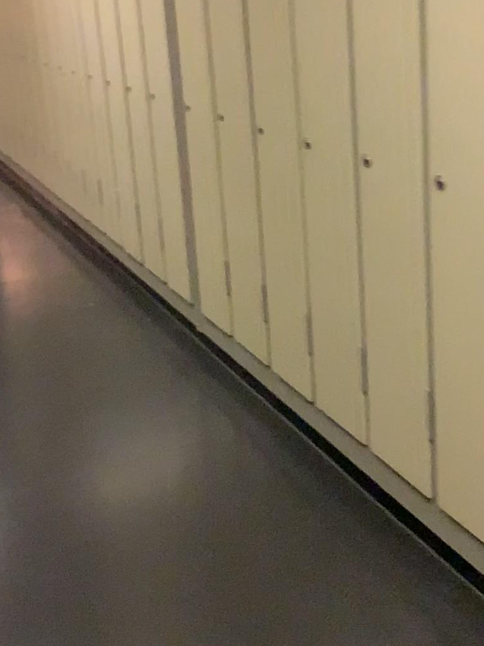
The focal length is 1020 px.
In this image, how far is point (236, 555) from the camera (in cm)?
260

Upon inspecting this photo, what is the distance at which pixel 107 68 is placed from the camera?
430 cm

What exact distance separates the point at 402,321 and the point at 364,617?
0.67 metres

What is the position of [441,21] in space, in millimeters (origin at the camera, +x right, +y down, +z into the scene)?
(396, -599, 1958)

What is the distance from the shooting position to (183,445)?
126 inches

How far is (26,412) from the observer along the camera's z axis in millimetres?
3497

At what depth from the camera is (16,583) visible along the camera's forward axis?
2.55 m

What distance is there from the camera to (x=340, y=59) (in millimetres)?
2404

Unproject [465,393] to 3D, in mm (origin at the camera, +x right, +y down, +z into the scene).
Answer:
(481, 151, 2201)

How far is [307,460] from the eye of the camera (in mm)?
3030

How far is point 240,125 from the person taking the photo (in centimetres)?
311

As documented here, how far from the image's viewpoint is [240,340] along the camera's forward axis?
3515 millimetres

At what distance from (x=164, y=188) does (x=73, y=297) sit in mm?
914

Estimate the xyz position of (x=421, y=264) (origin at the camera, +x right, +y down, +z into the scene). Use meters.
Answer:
(0.40, -0.13, 2.26)
